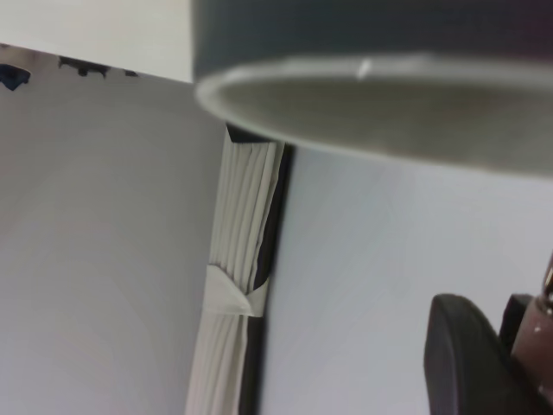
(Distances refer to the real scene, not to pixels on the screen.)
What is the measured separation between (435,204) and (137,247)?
914mm

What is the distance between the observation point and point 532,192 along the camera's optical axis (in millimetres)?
464

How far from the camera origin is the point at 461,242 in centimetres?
54.6

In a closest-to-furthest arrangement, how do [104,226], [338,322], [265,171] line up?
[338,322] → [265,171] → [104,226]

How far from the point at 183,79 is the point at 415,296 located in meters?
0.36

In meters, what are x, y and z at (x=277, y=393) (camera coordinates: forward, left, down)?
(1.030, 0.009, 0.349)

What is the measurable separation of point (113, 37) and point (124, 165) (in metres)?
0.91

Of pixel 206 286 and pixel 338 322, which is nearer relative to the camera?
pixel 338 322

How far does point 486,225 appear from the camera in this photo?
0.51 m

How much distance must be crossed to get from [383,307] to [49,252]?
927 mm

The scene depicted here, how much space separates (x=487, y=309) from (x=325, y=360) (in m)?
0.39

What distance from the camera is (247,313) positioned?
118.0cm

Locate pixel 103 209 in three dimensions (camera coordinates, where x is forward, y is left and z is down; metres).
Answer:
(1.319, 0.444, -0.010)

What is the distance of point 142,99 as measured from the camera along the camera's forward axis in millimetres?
1337

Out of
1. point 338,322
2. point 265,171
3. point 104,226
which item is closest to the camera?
point 338,322

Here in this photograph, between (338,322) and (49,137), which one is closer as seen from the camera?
(338,322)

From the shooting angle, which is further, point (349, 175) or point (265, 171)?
point (265, 171)

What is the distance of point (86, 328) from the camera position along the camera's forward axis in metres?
1.31

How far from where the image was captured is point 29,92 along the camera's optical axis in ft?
4.20

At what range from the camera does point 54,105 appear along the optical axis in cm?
129.2

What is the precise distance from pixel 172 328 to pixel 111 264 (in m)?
0.22

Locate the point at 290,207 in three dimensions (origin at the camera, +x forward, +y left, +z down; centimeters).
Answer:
(110.8, -1.8, -1.2)

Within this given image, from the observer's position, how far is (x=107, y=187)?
1321mm
